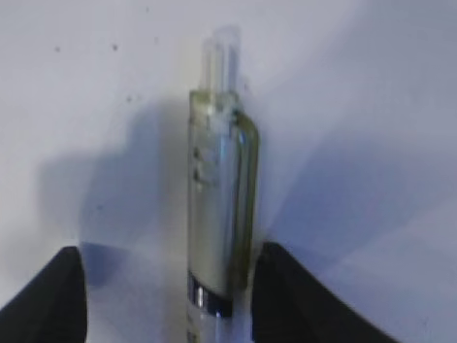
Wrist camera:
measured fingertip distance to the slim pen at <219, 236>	0.018 m
